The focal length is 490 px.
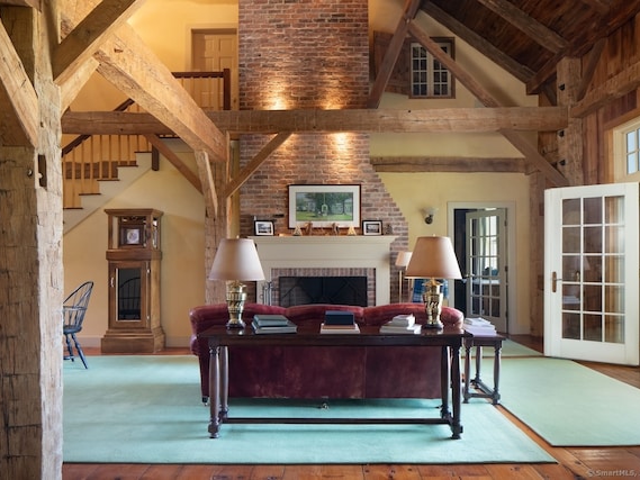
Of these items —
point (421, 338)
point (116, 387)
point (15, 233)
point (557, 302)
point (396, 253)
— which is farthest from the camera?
point (396, 253)

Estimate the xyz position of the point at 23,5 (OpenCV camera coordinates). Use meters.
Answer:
(-1.32, -1.05, 2.21)

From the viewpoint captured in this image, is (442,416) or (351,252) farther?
(351,252)

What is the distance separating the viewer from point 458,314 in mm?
3914

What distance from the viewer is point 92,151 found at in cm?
718

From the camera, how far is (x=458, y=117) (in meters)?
6.31

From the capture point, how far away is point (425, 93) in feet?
25.8

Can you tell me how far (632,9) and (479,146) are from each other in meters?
2.86

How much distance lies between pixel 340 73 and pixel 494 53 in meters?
2.58

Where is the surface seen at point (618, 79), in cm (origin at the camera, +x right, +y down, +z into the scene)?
(320, -173, 530)

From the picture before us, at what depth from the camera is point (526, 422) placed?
3645 millimetres

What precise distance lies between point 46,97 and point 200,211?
4.88 meters

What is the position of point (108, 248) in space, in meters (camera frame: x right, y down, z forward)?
(-2.86, 0.12, 6.69)

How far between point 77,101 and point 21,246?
6.82 meters

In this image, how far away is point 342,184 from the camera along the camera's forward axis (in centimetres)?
719

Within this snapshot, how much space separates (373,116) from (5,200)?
484 cm

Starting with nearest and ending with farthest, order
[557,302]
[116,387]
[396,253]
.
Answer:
1. [116,387]
2. [557,302]
3. [396,253]

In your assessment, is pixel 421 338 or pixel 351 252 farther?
pixel 351 252

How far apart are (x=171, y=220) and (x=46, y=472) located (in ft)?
16.9

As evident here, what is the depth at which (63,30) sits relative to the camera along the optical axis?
2614 mm

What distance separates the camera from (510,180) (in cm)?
779

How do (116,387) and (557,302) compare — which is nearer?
(116,387)

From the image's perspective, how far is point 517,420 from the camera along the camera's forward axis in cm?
370
